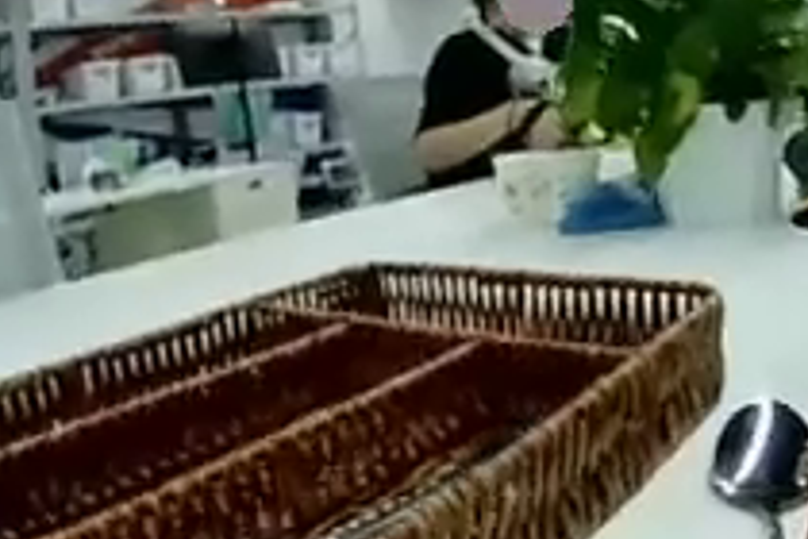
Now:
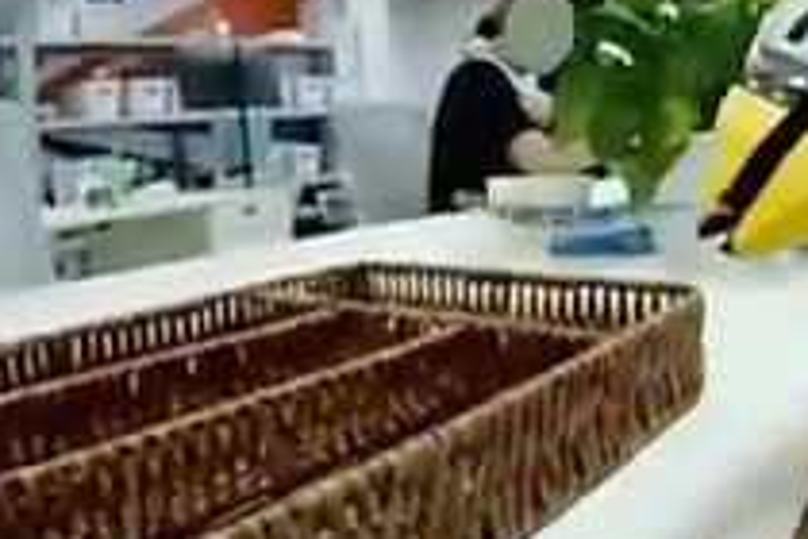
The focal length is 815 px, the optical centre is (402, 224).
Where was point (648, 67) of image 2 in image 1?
[653, 40]
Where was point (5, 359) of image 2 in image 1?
[16, 394]
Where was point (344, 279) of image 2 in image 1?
[355, 283]
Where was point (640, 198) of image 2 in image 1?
[650, 172]
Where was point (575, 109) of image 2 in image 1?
[582, 88]
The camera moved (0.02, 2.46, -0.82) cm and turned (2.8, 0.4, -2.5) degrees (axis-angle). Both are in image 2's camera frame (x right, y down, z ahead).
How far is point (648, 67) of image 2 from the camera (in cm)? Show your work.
In image 1: (653, 40)
Lens distortion: too large to triangulate
Depth by eye: about 73.4 cm
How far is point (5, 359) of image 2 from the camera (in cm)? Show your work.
In image 1: (16, 394)
Lens distortion: too large to triangulate
Depth by eye: about 34.6 cm
